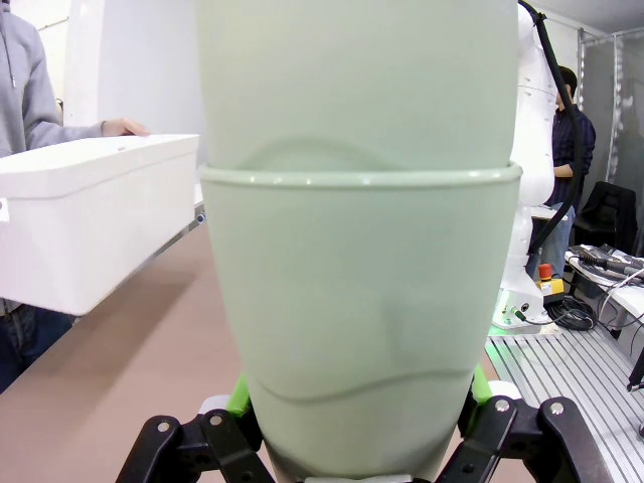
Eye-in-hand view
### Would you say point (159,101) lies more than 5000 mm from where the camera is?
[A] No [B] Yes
[A] No

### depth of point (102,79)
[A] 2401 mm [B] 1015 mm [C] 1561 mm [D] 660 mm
[C] 1561 mm

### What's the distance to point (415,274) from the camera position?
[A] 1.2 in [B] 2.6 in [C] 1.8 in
[B] 2.6 in

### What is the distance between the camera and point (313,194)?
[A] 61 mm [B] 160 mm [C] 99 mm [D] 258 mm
[A] 61 mm

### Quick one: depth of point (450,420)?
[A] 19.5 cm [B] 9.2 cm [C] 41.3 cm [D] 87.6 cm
[B] 9.2 cm

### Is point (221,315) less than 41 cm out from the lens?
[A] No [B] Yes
[A] No

